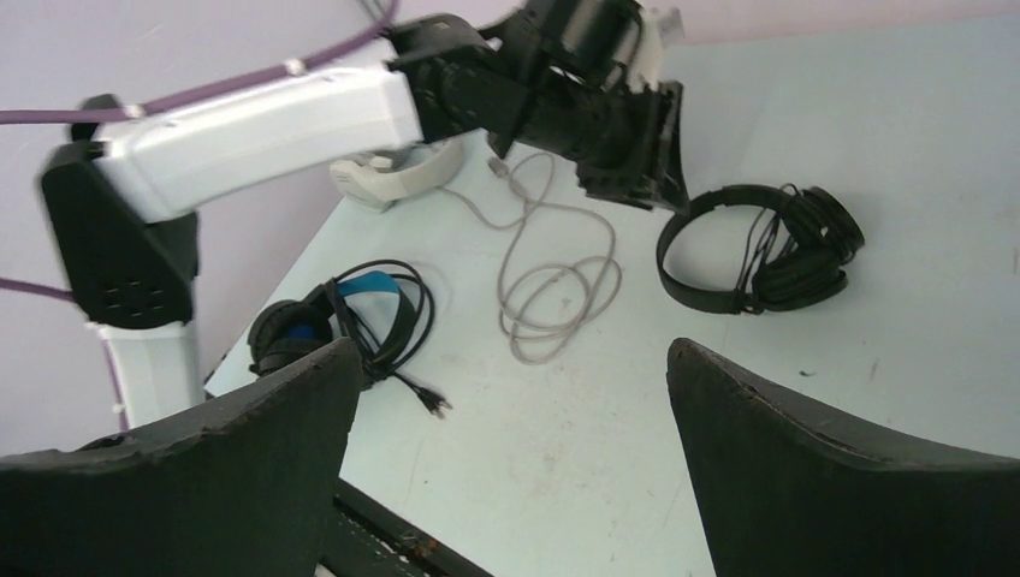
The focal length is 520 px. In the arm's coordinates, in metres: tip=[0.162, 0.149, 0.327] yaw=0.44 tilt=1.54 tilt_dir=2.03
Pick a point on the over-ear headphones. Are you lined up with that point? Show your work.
Over-ear headphones: at (795, 281)
Spot straight below the gripper: (702, 550)
Gap right in the picture ~ 0.118 m
Gap up in the picture ~ 0.175 m
Picture right, in the arm's axes = (cos(yaw), sin(yaw)) = (cos(0.44), sin(0.44)) = (0.905, 0.426)
Picture up, in the arm's axes = (-sin(yaw), cos(yaw)) = (-0.426, 0.905)
Move = gap right * picture right + gap up * picture up = 0.118 * (0.905, 0.426) + 0.175 * (-0.426, 0.905) = (0.032, 0.209) m
Target = tip + move = (0.162, 0.149) + (0.032, 0.209) = (0.194, 0.358) m
Length of the move = sqrt(0.032**2 + 0.209**2) = 0.211 m
Lined up (within 0.02 m)? 0.211 >= 0.02, so no
